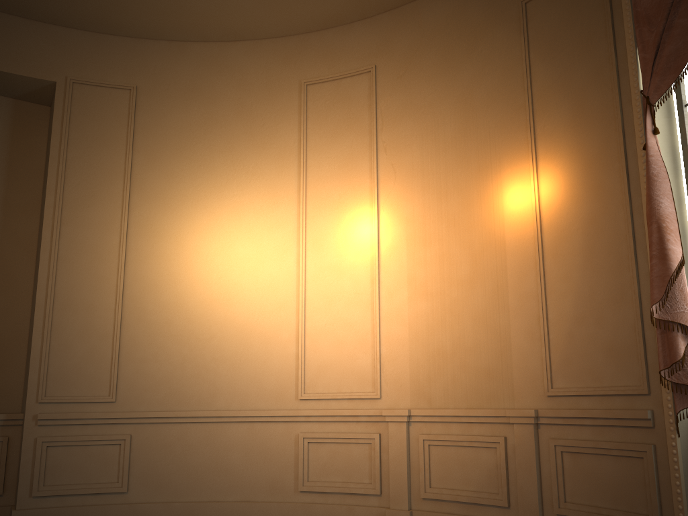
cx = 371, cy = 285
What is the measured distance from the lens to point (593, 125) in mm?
3717

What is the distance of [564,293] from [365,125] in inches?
90.8

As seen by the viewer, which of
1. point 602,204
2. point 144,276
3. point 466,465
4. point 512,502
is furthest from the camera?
point 144,276

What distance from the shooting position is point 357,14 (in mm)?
5201

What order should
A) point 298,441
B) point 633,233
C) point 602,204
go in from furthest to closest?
1. point 298,441
2. point 602,204
3. point 633,233

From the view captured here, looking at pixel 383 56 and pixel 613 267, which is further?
pixel 383 56

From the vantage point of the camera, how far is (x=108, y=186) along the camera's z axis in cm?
519

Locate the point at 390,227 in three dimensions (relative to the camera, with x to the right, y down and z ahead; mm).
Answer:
(149, -468, 4803)

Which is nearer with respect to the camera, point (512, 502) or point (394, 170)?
point (512, 502)

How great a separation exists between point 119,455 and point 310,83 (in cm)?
355

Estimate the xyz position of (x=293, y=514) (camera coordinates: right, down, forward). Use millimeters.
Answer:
(-611, 1791, 4650)

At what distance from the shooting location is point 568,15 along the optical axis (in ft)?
13.0

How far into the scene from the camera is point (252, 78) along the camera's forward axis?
547 centimetres

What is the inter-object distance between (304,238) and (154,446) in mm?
2098

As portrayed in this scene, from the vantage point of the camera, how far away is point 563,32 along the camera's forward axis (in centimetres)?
399

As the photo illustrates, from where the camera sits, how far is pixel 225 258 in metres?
5.17

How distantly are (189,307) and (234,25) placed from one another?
2.55 meters

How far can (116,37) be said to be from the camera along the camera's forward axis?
17.9 ft

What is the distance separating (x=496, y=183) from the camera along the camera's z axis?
4284 mm

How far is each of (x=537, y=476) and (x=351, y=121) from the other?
3200 millimetres

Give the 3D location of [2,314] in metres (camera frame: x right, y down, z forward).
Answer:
(-3.19, 0.25, 5.16)

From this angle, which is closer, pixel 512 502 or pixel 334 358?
pixel 512 502

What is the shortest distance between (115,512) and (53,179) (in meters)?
2.79
